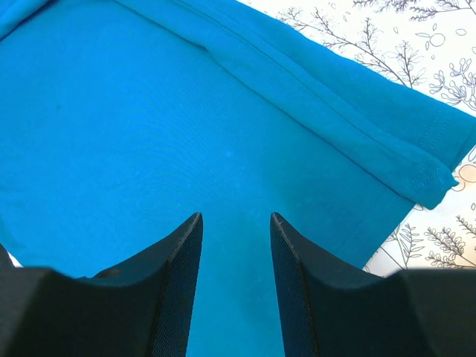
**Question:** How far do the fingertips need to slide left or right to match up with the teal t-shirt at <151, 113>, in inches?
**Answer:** left by 3.2 in

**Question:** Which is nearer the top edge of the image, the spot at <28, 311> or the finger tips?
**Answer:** the finger tips

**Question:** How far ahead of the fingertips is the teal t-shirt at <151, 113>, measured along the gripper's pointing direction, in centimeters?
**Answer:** approx. 14.4 cm

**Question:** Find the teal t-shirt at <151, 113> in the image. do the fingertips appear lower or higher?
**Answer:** lower

